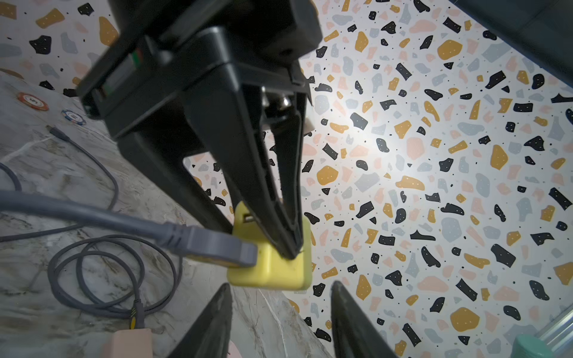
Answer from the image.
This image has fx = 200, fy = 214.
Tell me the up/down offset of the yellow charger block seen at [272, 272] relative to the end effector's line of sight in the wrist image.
1.6 cm up
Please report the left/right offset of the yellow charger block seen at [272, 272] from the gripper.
0.5 cm to the left
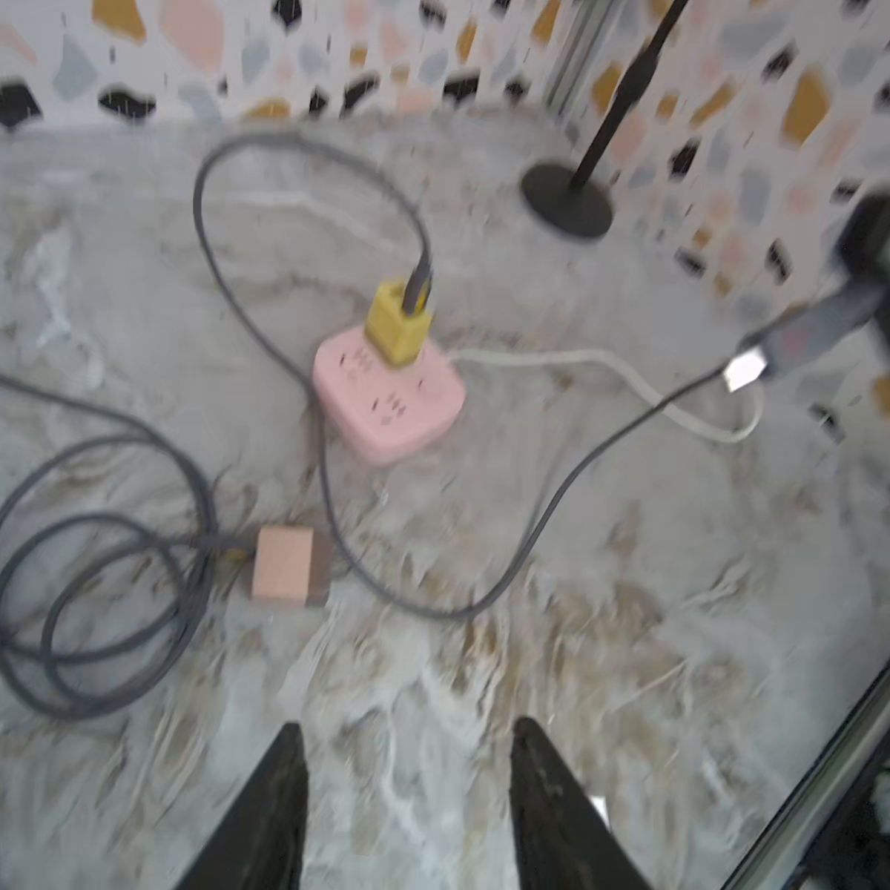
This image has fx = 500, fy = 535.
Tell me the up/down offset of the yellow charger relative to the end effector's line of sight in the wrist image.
1.3 cm up
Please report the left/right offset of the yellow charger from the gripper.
0.6 cm to the left
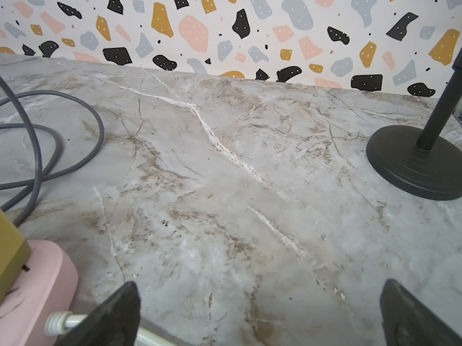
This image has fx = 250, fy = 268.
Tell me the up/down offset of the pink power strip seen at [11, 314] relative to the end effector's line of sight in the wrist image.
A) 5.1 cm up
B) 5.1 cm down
B)
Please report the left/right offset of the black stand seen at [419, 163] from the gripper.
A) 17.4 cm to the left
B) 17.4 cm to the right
B)
